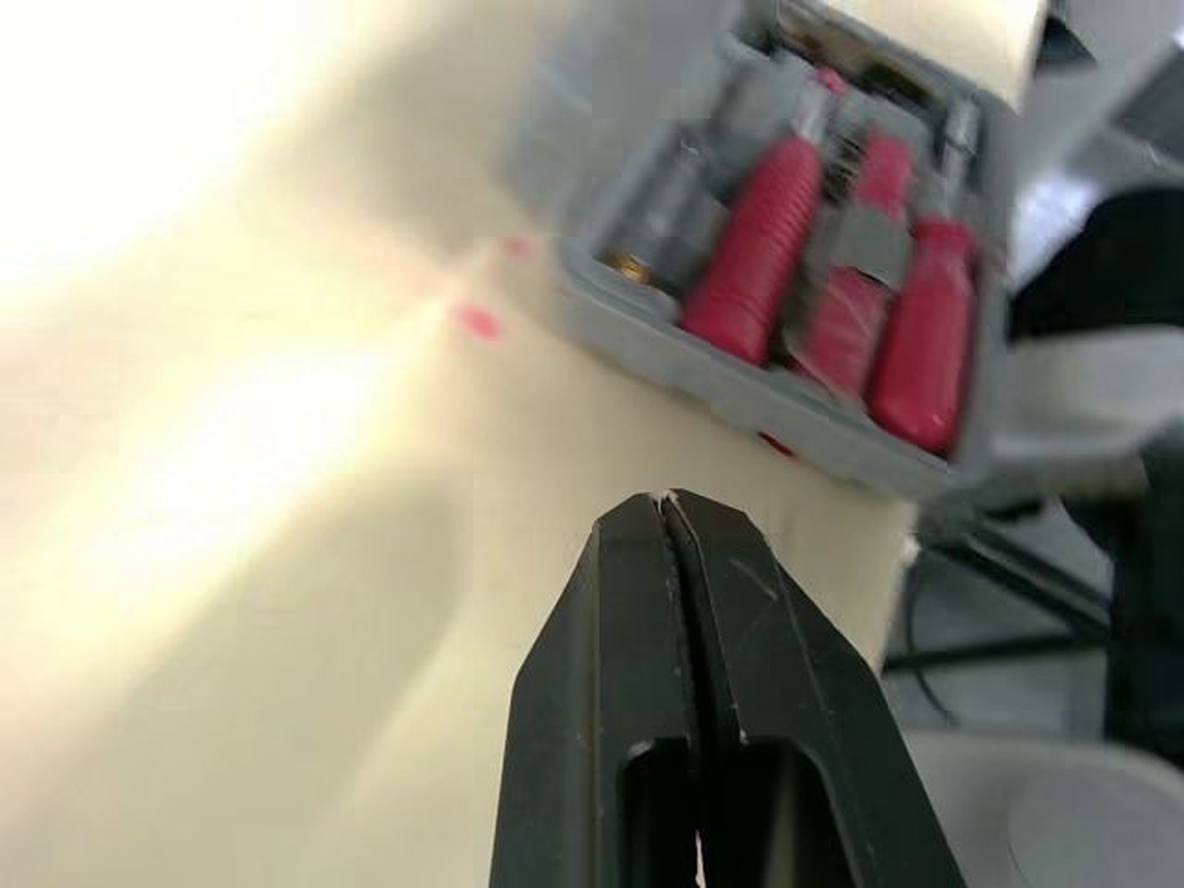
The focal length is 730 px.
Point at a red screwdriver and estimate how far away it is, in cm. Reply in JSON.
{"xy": [733, 304], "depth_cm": 17.4}
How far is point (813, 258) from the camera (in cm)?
20.0
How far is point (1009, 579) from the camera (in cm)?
81.4
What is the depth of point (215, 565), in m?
0.132
